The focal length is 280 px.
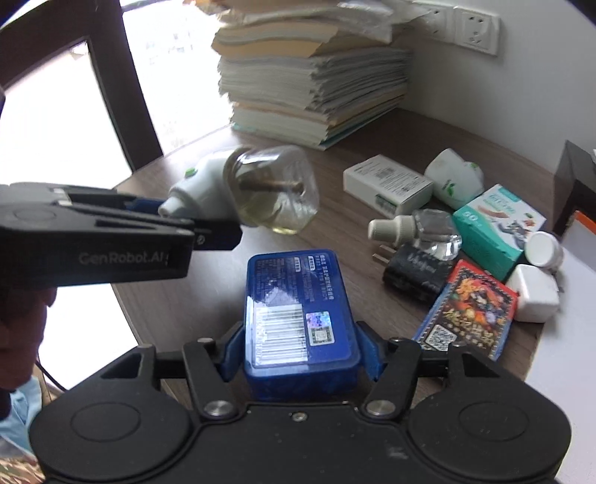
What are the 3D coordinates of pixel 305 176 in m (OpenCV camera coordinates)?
(0.003, -0.043, 0.137)

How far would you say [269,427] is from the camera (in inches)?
2.03

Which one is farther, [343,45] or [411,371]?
[343,45]

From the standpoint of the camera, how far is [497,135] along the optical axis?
37.3 cm

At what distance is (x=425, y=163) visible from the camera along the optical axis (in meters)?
0.326

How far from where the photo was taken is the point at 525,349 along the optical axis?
150 millimetres

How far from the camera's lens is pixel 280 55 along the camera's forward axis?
284 millimetres

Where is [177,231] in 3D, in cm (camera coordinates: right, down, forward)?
(-4.7, -1.2, 9.9)

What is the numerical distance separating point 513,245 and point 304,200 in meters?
0.178

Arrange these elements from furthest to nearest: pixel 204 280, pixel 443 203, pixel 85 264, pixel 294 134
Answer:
1. pixel 294 134
2. pixel 443 203
3. pixel 204 280
4. pixel 85 264

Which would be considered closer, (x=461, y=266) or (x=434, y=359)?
(x=434, y=359)

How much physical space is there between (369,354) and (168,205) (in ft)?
0.431

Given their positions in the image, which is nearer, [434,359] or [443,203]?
[434,359]

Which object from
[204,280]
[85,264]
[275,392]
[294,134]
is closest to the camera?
[85,264]

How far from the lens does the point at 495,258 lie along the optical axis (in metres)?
0.187

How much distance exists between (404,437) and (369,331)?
0.233 feet

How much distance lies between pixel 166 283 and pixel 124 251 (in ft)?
0.526

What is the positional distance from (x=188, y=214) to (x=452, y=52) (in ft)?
1.715

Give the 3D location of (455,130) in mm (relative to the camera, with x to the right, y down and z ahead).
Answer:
(282, -236, 406)

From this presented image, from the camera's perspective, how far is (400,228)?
20.8 cm

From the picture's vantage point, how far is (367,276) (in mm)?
213

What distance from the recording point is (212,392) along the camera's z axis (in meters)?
0.063

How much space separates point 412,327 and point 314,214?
4.17 inches
